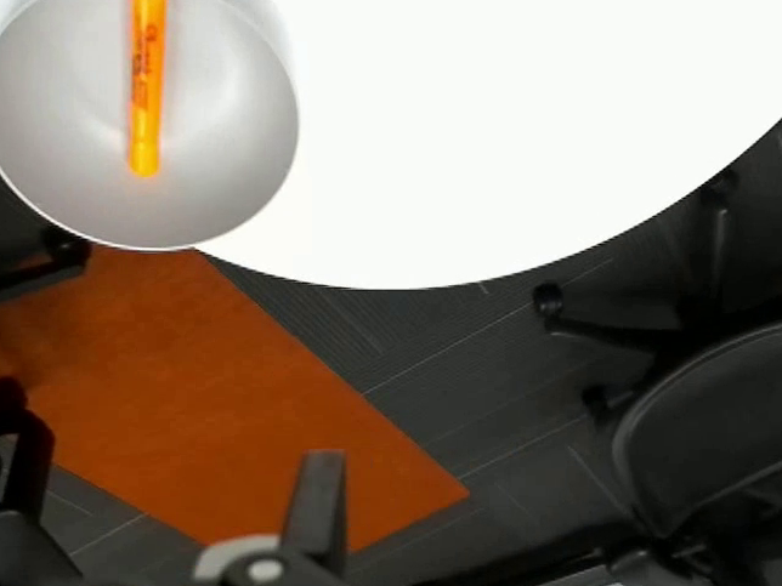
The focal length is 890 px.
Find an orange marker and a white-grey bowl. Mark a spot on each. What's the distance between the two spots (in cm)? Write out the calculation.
Orange marker: at (147, 136), depth ≈ 55.3 cm
White-grey bowl: at (50, 94), depth ≈ 51.6 cm
Offset in the image plane ≈ 4.7 cm
Depth offset = 55.3 - 51.6 = 3.7 cm
Straight-line distance = sqrt(offset in the image plane^2 + depth offset^2) = sqrt(4.7^2 + 3.7^2) = 6.0 cm
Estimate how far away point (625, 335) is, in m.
1.802
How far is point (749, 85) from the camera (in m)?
0.642
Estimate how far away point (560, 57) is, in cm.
59.4
